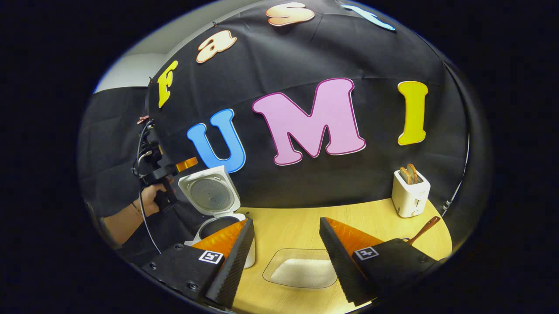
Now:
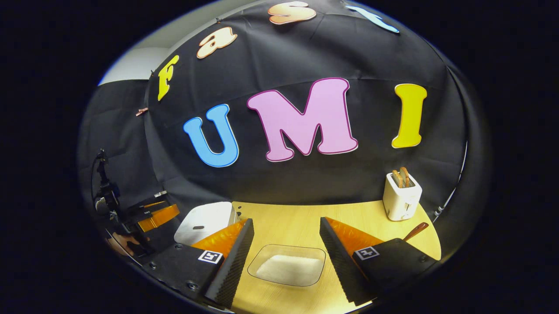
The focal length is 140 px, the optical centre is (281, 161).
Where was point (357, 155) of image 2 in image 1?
[364, 154]
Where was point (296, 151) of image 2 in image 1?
[304, 153]
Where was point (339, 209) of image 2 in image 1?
[348, 209]
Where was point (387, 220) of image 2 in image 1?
[397, 217]
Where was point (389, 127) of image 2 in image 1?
[394, 124]
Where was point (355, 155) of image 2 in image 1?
[362, 155]
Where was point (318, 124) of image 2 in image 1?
[325, 126]
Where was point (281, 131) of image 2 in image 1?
[288, 133]
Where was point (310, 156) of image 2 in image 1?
[318, 158]
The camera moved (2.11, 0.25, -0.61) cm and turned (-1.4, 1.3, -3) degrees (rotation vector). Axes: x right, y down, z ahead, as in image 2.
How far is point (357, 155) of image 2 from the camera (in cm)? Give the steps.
Match in image 1: (364, 154)
Lens distortion: too large to triangulate
Estimated depth ~ 50.5 cm
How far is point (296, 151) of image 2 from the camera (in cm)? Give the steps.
Match in image 1: (304, 153)
Lens distortion: small
Without the rotation = (304, 153) rotated by (1.4, -1.3, 3) degrees = (301, 151)
Parallax in x = 301 - 296 = 5 px, too small to triangulate
Estimated depth ~ 54.4 cm
